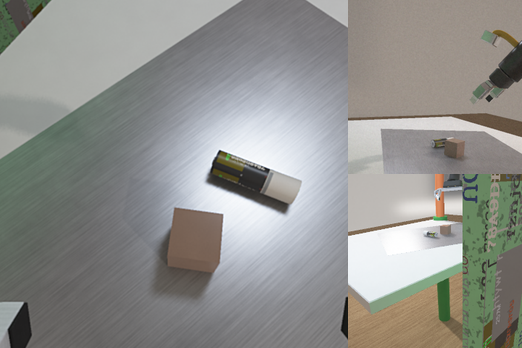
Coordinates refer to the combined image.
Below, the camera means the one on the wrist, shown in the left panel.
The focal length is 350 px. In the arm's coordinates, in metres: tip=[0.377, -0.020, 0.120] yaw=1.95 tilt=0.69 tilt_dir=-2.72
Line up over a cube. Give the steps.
Cube: pixel (195, 240)
Going straight down, the gripper lands at: (178, 329)
Error right in the image ~ 0.014 m
Error up in the image ~ 0.057 m
Image right, in the arm's axes = (cos(yaw), sin(yaw)) = (cos(1.95), sin(1.95)) = (-0.370, 0.929)
Image up, in the arm's axes = (-sin(yaw), cos(yaw)) = (-0.929, -0.370)
Move = error right * image right + error up * image up = 0.014 * (-0.370, 0.929) + 0.057 * (-0.929, -0.370) = (-0.058, -0.008) m
Goal = tip + move = (0.377, -0.020) + (-0.058, -0.008) = (0.319, -0.028) m
Length of the move = sqrt((-0.058)**2 + (-0.008)**2) = 0.059 m
Lined up before the move (within 0.02 m)? 0.059 >= 0.02, so no
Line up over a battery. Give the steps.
Battery: pixel (256, 177)
Going straight down, the gripper lands at: (178, 329)
Error right in the image ~ 0.067 m
Error up in the image ~ 0.111 m
Image right, in the arm's axes = (cos(yaw), sin(yaw)) = (cos(1.95), sin(1.95)) = (-0.370, 0.929)
Image up, in the arm's axes = (-sin(yaw), cos(yaw)) = (-0.929, -0.370)
Move = error right * image right + error up * image up = 0.067 * (-0.370, 0.929) + 0.111 * (-0.929, -0.370) = (-0.128, 0.021) m
Goal = tip + move = (0.377, -0.020) + (-0.128, 0.021) = (0.249, 0.001) m
Length of the move = sqrt((-0.128)**2 + 0.021**2) = 0.130 m
Lined up before the move (within 0.02 m)? 0.130 >= 0.02, so no
